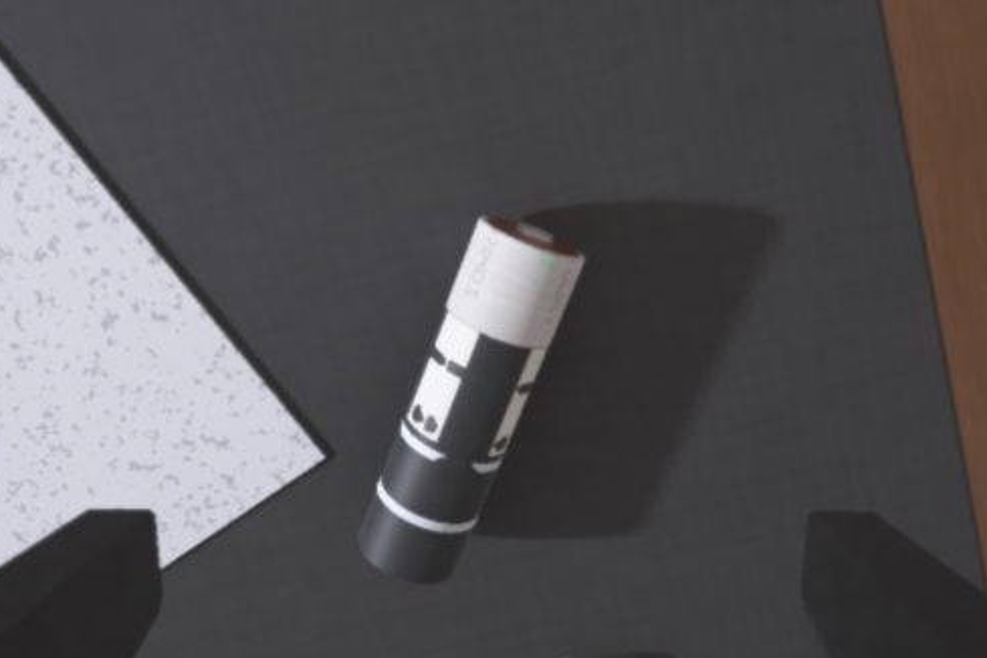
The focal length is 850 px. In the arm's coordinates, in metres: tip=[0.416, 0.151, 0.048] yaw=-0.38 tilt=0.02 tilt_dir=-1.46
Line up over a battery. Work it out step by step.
Battery: at (469, 398)
Where the gripper would land: (489, 395)
Gap right in the picture ~ -0.003 m
Gap up in the picture ~ 0.000 m
Picture right, in the arm's axes = (cos(yaw), sin(yaw)) = (cos(-0.38), sin(-0.38)) = (0.929, -0.371)
Picture up, in the arm's axes = (-sin(yaw), cos(yaw)) = (0.371, 0.929)
Move = gap right * picture right + gap up * picture up = -0.003 * (0.929, -0.371) + 0.000 * (0.371, 0.929) = (-0.003, 0.001) m
Target = tip + move = (0.416, 0.151) + (-0.003, 0.001) = (0.413, 0.152) m
Distance to move = sqrt((-0.003)**2 + 0.001**2) = 0.003 m
Already lined up (within 0.02 m)? 0.003 < 0.02, so yes
